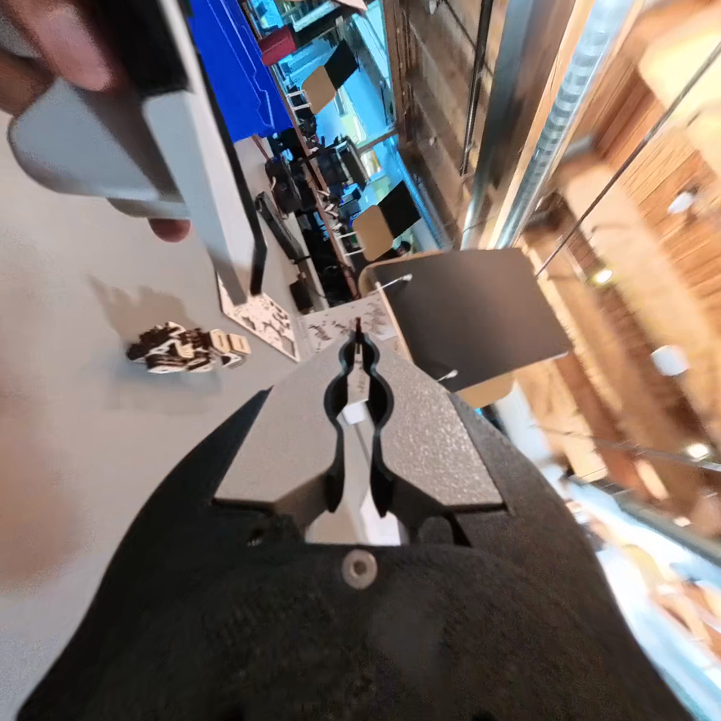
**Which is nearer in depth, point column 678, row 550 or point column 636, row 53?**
In the depth comparison of point column 678, row 550 and point column 636, row 53, the closer one is point column 636, row 53.

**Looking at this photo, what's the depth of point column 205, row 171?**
Seen from the camera, point column 205, row 171 lies at a depth of 0.09m.

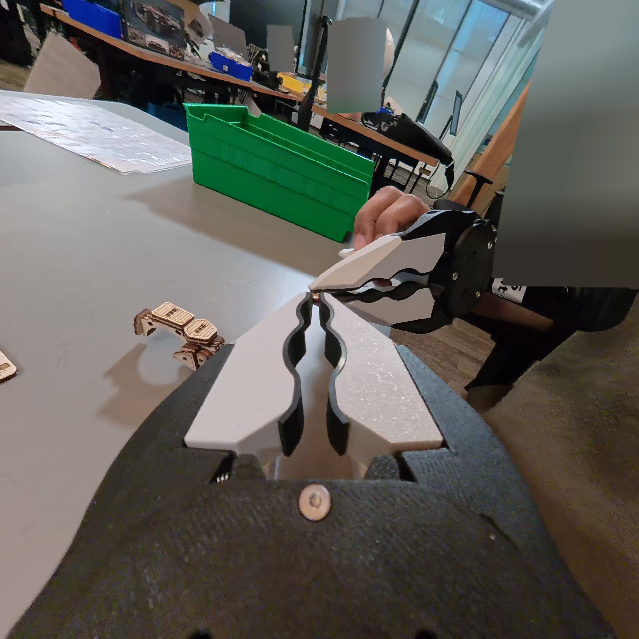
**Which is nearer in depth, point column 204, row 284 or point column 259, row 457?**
In the depth comparison of point column 204, row 284 and point column 259, row 457, the closer one is point column 259, row 457.

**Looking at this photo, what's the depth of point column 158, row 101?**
Seen from the camera, point column 158, row 101 lies at a depth of 2.27m.

